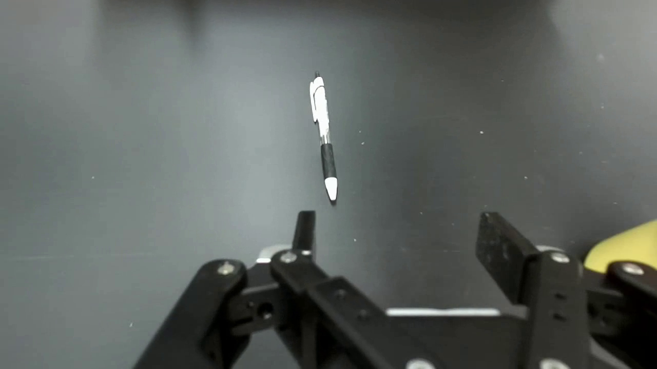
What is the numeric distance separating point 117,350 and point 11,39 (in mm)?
321

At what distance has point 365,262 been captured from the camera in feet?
1.021

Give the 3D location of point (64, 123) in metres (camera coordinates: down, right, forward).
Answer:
(-0.057, -0.238, 0.337)

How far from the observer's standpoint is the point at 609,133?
388 millimetres

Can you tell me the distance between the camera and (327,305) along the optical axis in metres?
0.090

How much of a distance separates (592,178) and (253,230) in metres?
0.323

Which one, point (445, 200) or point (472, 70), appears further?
point (472, 70)

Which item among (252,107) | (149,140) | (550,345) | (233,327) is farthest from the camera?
(252,107)

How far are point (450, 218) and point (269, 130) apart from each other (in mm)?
184

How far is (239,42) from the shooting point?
393 millimetres

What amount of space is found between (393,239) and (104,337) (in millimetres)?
231

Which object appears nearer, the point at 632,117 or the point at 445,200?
the point at 445,200

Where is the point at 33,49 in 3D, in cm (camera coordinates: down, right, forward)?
(-13.3, -28.8, 36.6)

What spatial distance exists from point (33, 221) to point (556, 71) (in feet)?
1.718

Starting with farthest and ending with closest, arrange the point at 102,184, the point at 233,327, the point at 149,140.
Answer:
the point at 149,140, the point at 102,184, the point at 233,327

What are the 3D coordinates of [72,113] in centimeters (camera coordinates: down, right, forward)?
(-6.6, -23.4, 34.2)

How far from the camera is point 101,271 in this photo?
0.290 metres

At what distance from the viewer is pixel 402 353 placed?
72mm

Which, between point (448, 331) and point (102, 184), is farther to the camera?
point (102, 184)

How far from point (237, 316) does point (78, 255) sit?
0.822ft

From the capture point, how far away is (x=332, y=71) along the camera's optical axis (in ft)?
1.275

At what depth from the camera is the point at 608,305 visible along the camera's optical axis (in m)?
0.112

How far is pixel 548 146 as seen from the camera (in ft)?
1.227
